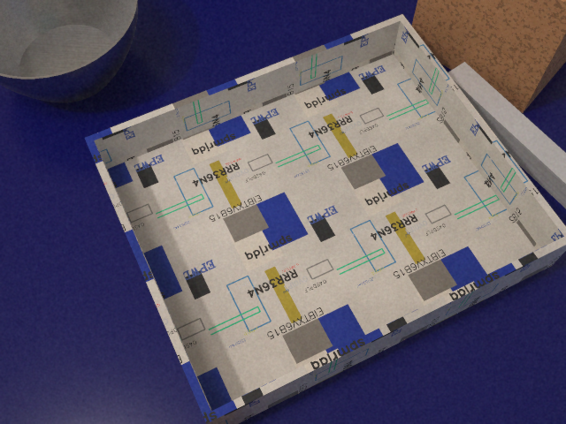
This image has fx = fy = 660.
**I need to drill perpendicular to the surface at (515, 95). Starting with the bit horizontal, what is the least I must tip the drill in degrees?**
about 0 deg

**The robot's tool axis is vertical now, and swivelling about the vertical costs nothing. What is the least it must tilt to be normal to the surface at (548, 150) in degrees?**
about 0 deg

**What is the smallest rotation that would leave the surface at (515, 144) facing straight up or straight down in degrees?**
about 89 deg

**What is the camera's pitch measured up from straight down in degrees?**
about 27 deg

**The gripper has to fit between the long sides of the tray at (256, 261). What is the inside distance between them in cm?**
about 13.7 cm

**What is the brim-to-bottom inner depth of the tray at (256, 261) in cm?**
about 2.6 cm

